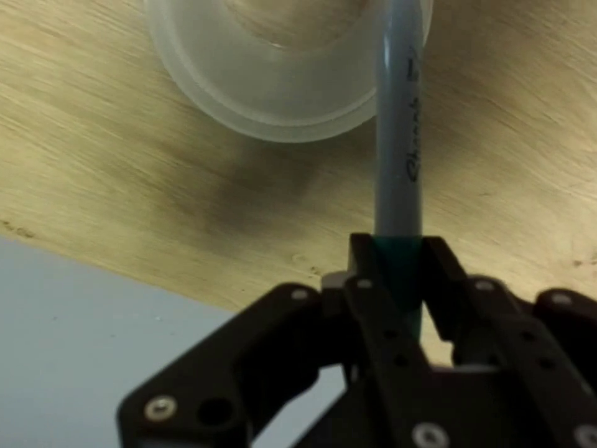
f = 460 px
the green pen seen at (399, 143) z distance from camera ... 15.5 centimetres
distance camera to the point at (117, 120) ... 29.7 centimetres
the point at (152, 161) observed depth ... 31.6 centimetres
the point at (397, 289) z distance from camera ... 15.4 centimetres
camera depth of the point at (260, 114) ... 23.1 centimetres
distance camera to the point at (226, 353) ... 9.6 centimetres
